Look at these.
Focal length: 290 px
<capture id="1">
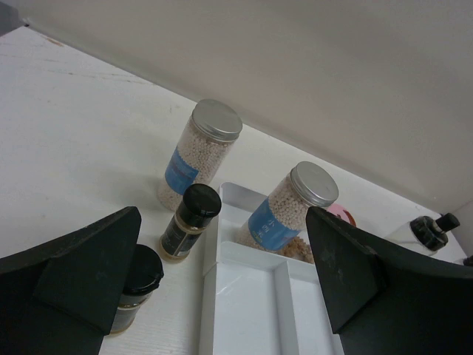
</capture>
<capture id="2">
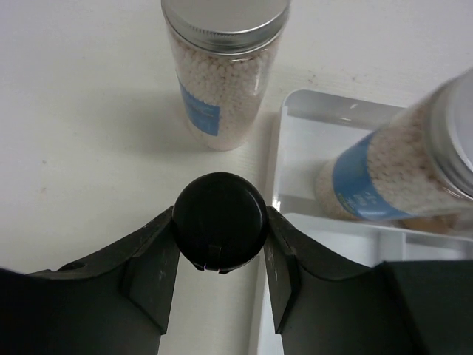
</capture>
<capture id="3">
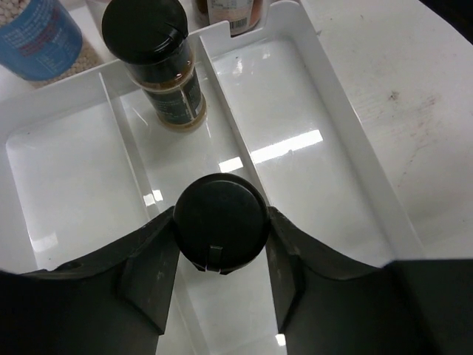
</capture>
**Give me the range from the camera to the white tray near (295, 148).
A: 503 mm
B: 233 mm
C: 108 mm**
B

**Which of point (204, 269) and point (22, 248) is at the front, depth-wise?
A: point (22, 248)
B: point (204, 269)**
B

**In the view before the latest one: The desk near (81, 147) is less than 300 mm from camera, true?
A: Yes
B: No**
A

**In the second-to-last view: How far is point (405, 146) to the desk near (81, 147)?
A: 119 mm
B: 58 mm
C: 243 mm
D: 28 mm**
C

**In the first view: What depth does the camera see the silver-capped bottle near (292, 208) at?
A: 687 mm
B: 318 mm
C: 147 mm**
B

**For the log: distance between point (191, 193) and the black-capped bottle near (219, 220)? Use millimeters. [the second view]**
17 mm

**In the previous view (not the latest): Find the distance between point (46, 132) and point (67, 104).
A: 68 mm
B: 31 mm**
B

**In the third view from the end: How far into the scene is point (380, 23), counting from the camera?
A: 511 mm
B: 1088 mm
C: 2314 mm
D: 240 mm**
A

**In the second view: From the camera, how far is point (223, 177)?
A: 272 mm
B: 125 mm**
B

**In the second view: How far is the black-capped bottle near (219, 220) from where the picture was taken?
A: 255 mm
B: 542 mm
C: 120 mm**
C

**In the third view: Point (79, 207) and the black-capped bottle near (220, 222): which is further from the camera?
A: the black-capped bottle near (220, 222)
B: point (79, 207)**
B

